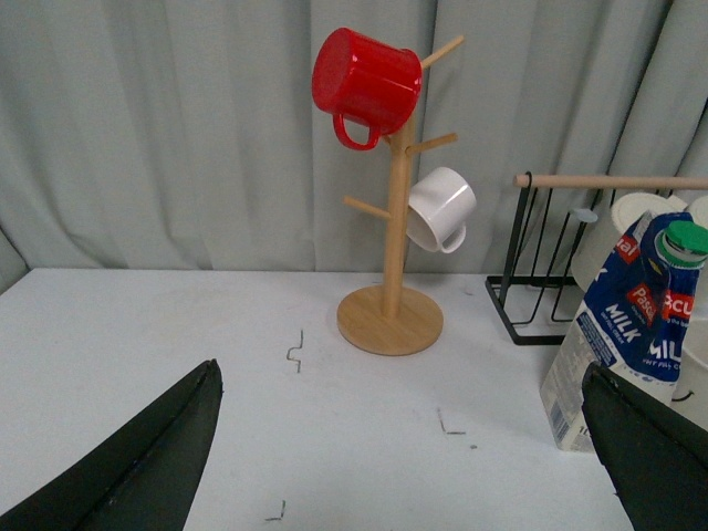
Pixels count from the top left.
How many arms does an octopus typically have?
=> An octopus typically has eight arms.
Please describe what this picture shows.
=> The picture shows a white table in front of a curtain, with two mugs hanging on a wooden stand, a milk carton and a black metal rack holding white items on the right, and two dark gripper fingers in the foreground.
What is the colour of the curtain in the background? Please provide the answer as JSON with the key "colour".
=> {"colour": "grey"}
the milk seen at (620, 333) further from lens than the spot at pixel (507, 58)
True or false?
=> false
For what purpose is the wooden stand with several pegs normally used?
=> It is normally used for hanging and storing mugs.
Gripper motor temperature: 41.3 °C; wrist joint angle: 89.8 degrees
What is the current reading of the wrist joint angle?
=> The wrist joint angle is 89.8 degrees.
